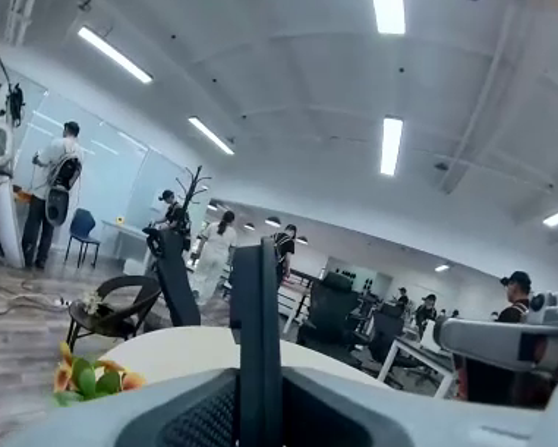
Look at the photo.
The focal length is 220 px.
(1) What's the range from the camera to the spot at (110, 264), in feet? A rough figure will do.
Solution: 11 feet.
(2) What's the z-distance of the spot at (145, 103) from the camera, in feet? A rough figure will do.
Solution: 12 feet.
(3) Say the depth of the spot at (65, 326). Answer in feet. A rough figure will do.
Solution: 4 feet.
